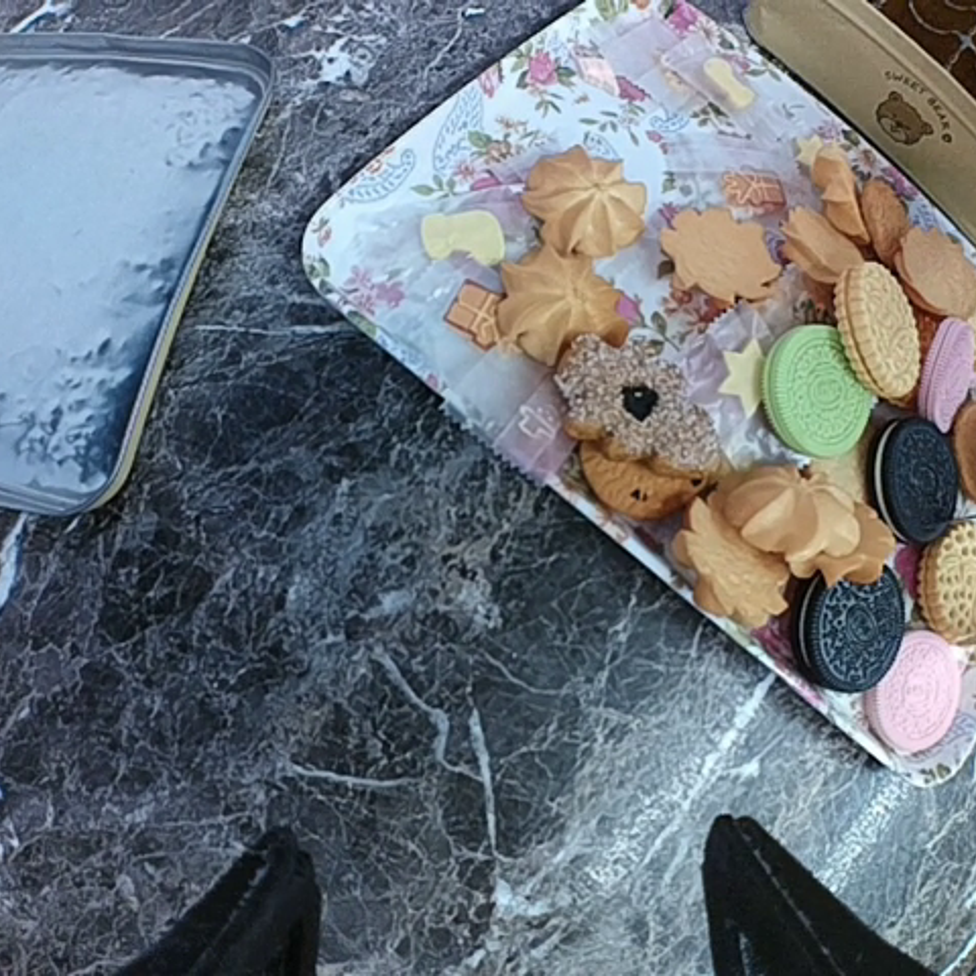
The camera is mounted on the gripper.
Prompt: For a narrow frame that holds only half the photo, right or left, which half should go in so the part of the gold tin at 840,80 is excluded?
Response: left

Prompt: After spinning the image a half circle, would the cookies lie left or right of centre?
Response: left

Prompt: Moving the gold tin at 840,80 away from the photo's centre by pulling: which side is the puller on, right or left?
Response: right

